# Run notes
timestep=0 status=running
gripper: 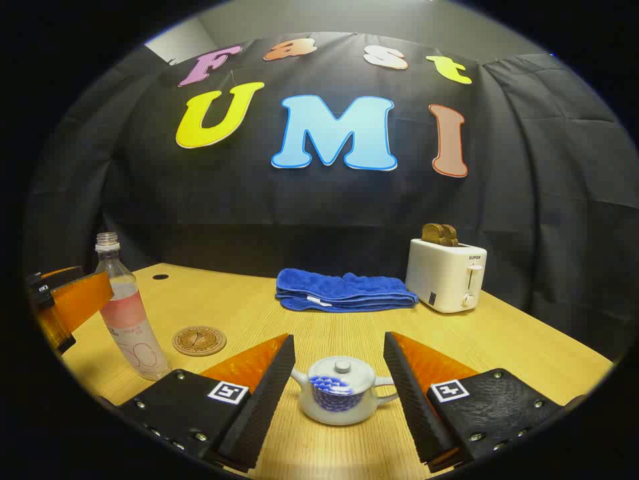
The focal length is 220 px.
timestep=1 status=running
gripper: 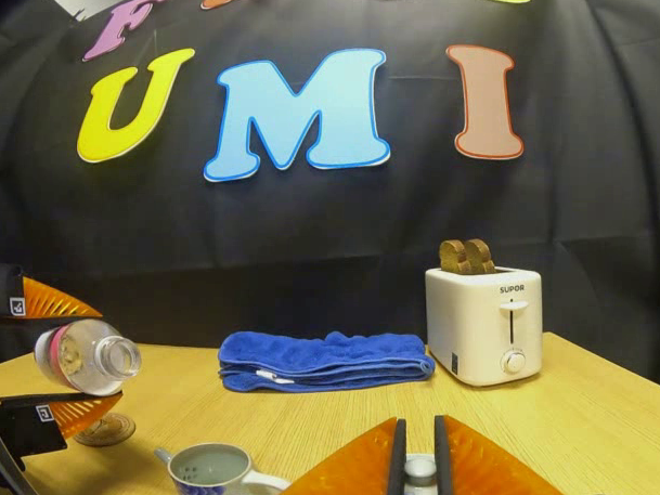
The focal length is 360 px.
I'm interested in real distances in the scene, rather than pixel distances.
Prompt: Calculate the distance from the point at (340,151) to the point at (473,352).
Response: approximately 47.2 cm

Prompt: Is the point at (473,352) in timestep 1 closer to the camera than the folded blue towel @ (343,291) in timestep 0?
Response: yes

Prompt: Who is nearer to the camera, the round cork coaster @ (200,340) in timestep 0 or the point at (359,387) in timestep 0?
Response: the point at (359,387) in timestep 0

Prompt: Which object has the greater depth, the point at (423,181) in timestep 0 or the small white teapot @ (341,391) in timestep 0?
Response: the point at (423,181) in timestep 0

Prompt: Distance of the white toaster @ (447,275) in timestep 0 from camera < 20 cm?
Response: no

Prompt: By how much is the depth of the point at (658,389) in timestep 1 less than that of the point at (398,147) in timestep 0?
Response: 34.5 cm

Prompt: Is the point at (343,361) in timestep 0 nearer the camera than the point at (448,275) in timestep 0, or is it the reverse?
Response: the point at (343,361) in timestep 0

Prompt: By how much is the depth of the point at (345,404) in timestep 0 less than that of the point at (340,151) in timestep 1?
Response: 52.6 cm

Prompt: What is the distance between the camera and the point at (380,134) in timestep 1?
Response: approximately 64.4 cm

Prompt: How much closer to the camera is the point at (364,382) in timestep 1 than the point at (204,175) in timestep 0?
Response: 17.3 cm

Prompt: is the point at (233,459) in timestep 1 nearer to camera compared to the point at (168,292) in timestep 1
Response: yes

